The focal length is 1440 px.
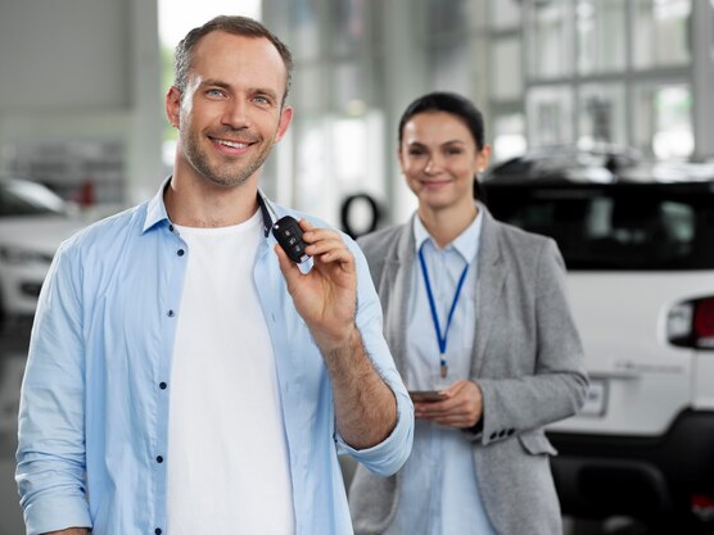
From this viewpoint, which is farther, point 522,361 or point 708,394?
point 708,394

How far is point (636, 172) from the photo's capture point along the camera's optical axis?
18.1ft

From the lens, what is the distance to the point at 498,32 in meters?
21.7

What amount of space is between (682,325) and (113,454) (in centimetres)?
308

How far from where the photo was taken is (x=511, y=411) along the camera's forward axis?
128 inches

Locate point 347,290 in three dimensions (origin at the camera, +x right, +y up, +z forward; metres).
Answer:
(-0.01, -0.04, 2.23)

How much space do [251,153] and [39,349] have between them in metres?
0.48

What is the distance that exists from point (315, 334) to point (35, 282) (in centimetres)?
1183

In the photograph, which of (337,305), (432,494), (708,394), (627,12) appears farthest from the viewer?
(627,12)

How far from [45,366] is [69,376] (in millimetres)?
43

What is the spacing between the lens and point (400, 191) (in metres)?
24.7

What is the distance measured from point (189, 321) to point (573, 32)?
56.7 ft

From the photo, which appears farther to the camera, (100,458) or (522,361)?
(522,361)

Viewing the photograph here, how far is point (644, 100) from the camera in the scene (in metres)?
17.8

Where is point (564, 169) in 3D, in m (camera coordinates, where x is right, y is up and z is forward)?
(0.81, 0.38, 5.64)

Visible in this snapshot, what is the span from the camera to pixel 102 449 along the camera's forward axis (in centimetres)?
235

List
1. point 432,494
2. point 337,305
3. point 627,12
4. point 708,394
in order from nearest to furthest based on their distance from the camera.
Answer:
point 337,305 < point 432,494 < point 708,394 < point 627,12

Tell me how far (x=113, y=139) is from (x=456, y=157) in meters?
28.1

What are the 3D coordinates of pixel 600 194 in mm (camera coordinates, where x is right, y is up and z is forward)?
(913, 275, 5402)

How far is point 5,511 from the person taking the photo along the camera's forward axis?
6.74m

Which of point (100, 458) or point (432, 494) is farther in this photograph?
point (432, 494)

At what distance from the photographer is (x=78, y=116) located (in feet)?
102

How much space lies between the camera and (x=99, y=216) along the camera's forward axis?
641 inches
